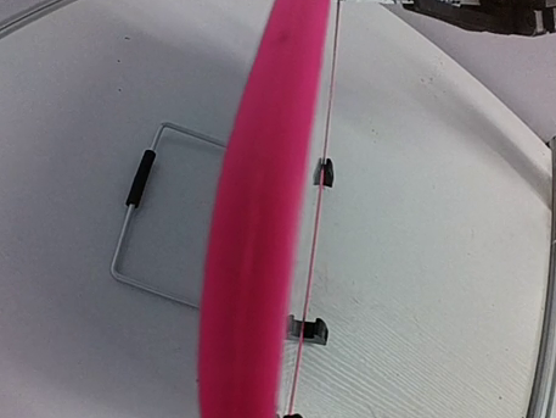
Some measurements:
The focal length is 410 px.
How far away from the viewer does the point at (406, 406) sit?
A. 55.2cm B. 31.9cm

B

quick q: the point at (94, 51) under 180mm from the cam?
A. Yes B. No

B

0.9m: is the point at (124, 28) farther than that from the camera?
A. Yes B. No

B

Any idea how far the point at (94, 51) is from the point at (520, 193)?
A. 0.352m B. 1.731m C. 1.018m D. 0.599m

D

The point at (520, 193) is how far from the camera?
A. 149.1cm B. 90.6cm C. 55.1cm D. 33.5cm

C

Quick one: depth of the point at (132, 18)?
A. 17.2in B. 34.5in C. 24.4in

A

